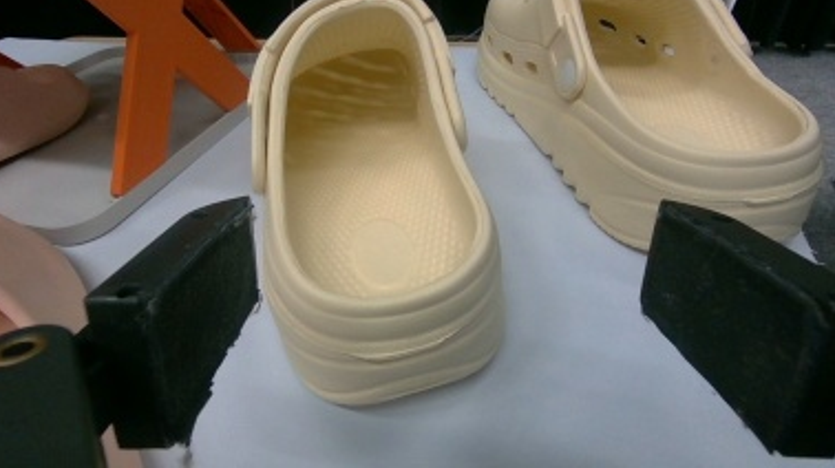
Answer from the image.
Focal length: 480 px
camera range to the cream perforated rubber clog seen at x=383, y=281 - 0.167 meters
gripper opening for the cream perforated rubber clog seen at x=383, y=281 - 0.074 meters
